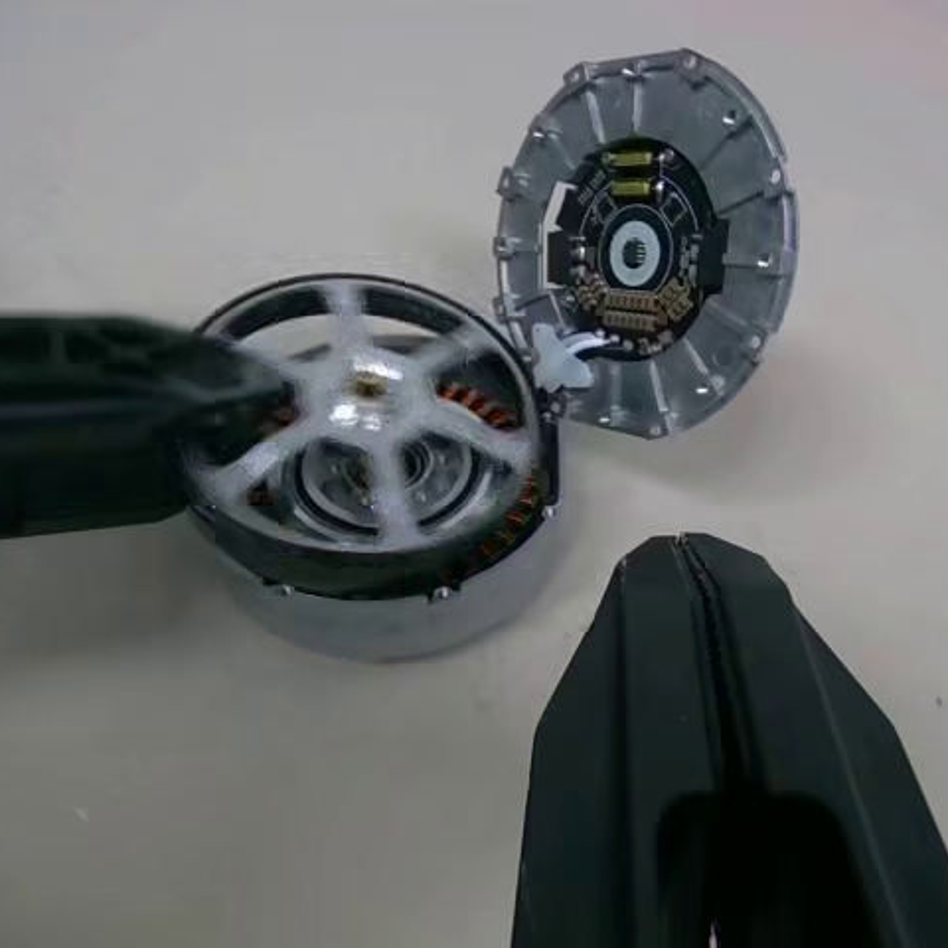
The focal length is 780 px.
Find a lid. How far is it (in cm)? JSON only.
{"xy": [644, 245], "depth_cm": 19.2}
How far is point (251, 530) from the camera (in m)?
0.162
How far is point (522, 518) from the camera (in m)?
0.185
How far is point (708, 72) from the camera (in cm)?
16.9
